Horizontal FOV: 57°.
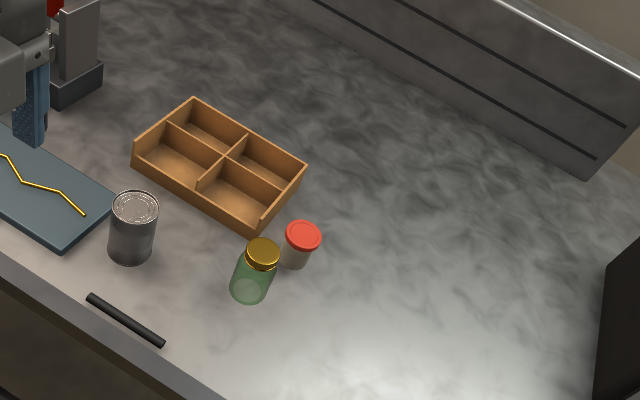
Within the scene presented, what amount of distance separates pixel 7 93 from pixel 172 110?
0.701 meters

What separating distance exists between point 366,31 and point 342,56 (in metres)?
0.073

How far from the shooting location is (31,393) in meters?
1.383

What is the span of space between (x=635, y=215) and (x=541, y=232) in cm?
29.0

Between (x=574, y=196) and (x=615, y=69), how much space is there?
10.39 inches

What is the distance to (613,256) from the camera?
111.9 centimetres

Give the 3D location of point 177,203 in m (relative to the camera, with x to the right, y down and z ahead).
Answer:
(-0.210, 0.005, 0.864)

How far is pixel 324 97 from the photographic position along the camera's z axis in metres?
1.160

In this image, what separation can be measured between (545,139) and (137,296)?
895 mm

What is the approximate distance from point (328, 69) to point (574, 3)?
145.2 centimetres

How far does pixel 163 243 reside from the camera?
81.0 cm

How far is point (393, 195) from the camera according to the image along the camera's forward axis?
1.031 metres

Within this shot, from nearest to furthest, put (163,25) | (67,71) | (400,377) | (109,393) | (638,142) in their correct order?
(400,377), (67,71), (163,25), (109,393), (638,142)

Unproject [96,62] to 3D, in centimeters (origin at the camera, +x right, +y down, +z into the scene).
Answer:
(-35.2, -21.7, 92.6)

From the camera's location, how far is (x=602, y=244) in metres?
1.133

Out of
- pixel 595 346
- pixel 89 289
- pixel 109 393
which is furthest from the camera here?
pixel 109 393

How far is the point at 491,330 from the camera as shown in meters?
0.897

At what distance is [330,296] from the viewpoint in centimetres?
84.1

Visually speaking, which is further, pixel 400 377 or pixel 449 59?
pixel 449 59

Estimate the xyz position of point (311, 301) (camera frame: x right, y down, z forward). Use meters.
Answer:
(-0.012, 0.143, 0.825)

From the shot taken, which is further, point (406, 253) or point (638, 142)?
point (638, 142)

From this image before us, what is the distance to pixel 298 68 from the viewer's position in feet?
3.930

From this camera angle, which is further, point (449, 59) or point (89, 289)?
point (449, 59)
